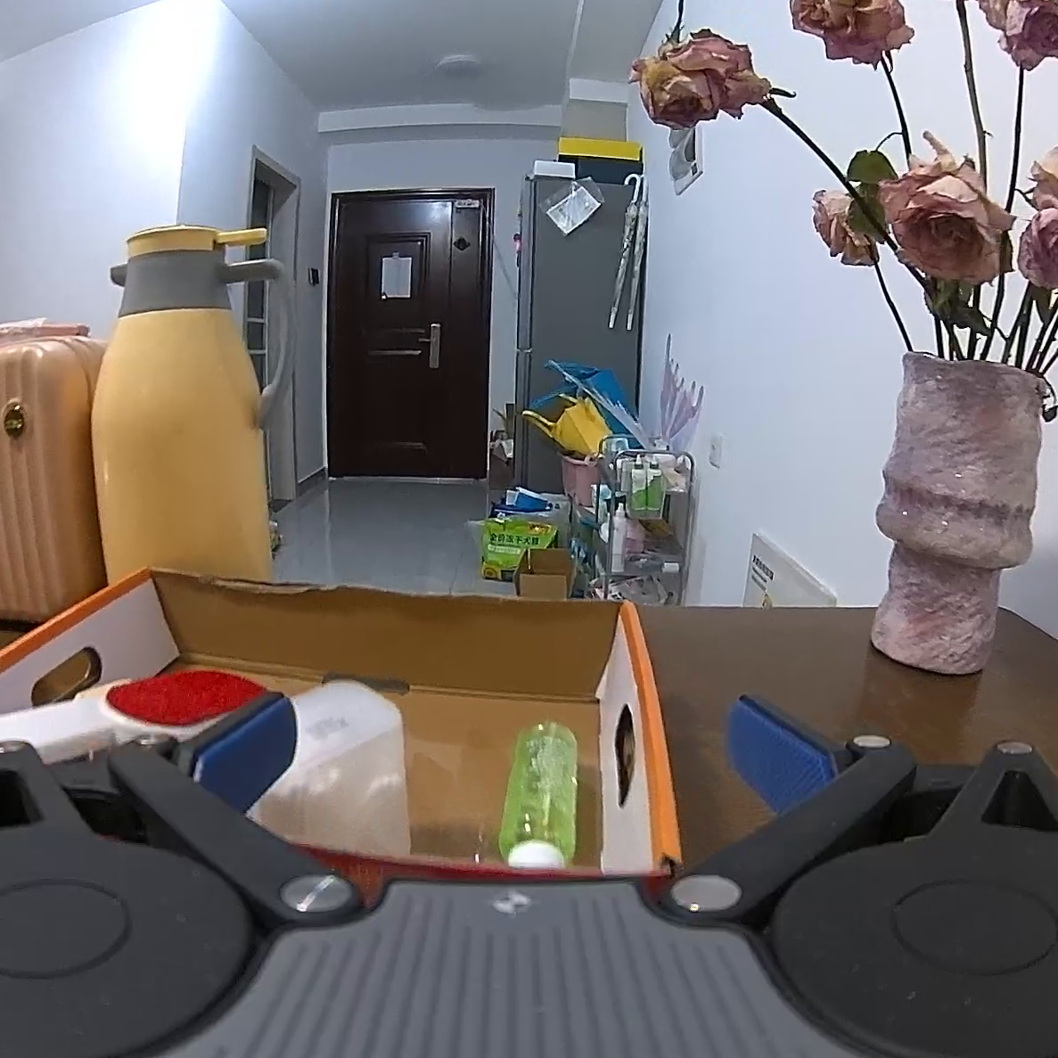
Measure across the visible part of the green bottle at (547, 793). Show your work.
True size ≈ 3.3 cm
Edge pixels: (505, 792), (579, 795)
Apparent size = sqrt((579 - 505)^2 + (795 - 792)^2) = 74 px
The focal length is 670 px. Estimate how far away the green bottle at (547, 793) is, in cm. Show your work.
Depth = focal length * true size / apparent size = 670 * 3.3 / 74 = 29.9 cm
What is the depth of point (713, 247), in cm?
175.6
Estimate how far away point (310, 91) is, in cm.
344.0
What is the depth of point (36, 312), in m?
2.319
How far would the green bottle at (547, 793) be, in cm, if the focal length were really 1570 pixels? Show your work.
Depth = focal length * true size / apparent size = 1570 * 3.3 / 74 = 70.0 cm
